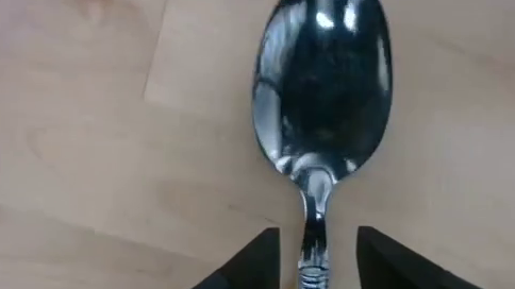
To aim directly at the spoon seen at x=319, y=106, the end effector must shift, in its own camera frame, up.
